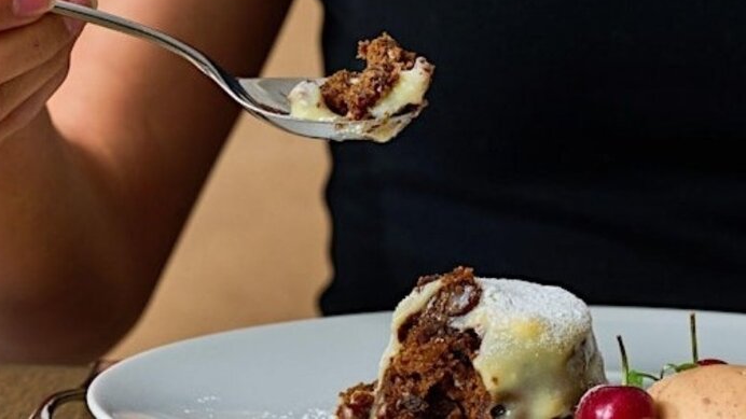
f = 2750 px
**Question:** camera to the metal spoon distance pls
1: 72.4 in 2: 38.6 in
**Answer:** 2

